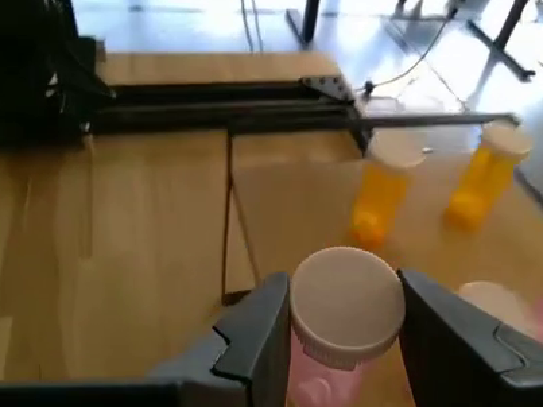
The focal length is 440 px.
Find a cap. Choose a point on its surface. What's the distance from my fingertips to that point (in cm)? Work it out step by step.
Where the fingertips would meet: at (348, 288), depth ≈ 10.9 cm
Cap: at (346, 301), depth ≈ 9.4 cm
Ahead = object depth − fingertip depth = 9.4 − 10.9 = -1.5 cm
Right of the fingertips ≈ -0.2 cm
Down from the fingertips ≈ 0.0 cm
Distance = √(ahead² + right² + down²) = √((-1.5)² + (-0.2)² + 0.0²) = 1.5 cm
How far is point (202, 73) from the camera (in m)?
0.61
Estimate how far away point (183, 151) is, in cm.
49.6
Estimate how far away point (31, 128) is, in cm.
45.3
